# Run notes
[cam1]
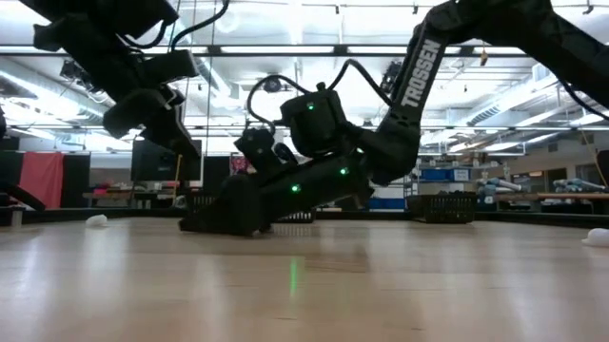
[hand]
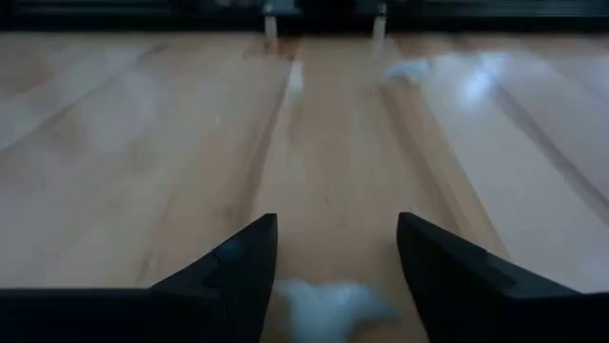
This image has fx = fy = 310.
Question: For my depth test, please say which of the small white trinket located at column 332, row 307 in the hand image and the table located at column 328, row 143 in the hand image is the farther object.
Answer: Of the small white trinket located at column 332, row 307 in the hand image and the table located at column 328, row 143 in the hand image, the camera is farther from the table.

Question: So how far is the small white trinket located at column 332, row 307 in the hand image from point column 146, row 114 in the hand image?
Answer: The straight-line distance between the small white trinket located at column 332, row 307 in the hand image and point column 146, row 114 in the hand image is 16.3 centimeters.

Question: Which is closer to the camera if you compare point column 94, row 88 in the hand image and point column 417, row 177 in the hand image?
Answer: Looking at point column 94, row 88 in the hand image and point column 417, row 177 in the hand image, the camera sits closer to point column 417, row 177 in the hand image.

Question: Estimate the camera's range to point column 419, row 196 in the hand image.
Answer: The range from the camera to point column 419, row 196 in the hand image is 12.4 centimeters.

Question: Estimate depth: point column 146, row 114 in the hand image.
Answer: Point column 146, row 114 in the hand image has a depth from the camera of 18.8 centimeters.

